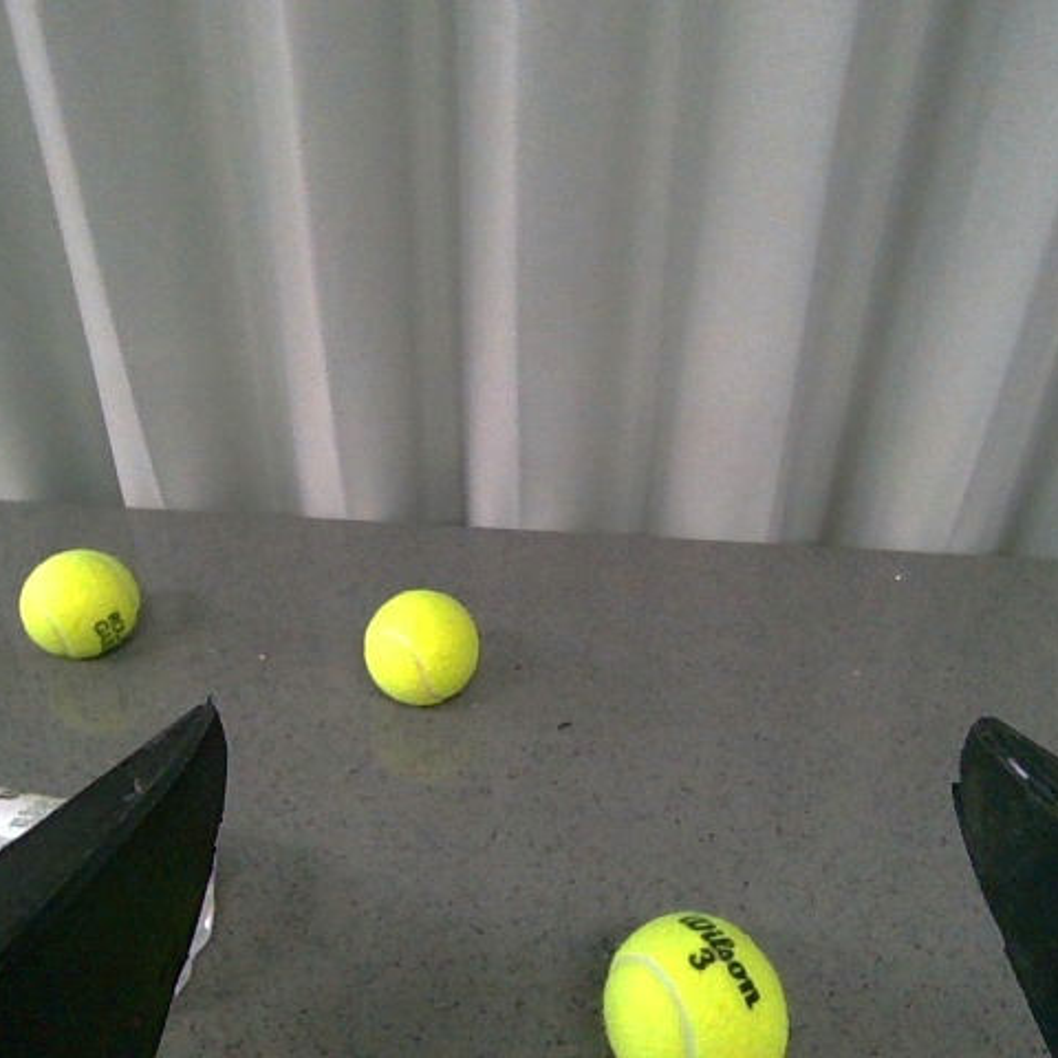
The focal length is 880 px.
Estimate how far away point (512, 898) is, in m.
0.413
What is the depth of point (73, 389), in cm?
72.3
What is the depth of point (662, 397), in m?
0.688
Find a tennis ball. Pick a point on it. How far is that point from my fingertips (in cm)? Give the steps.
Where the fingertips would meet: pixel (574, 737), depth ≈ 10.0 cm
Tennis ball: pixel (693, 990), depth ≈ 30.8 cm
Ahead = object depth − fingertip depth = 30.8 − 10.0 = 20.8 cm
Right of the fingertips ≈ 5.8 cm
Down from the fingertips ≈ 13.7 cm
Total distance = √(ahead² + right² + down²) = √(20.8² + 5.8² + 13.7²) = 25.6 cm
